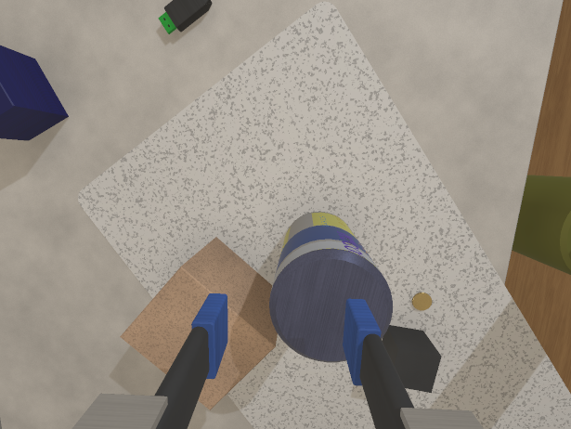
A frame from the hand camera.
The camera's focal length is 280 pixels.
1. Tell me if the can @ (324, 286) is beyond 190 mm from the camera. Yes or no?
no
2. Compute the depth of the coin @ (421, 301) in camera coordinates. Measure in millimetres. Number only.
266
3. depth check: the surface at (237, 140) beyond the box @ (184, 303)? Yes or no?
yes
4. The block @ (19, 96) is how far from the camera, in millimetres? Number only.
217
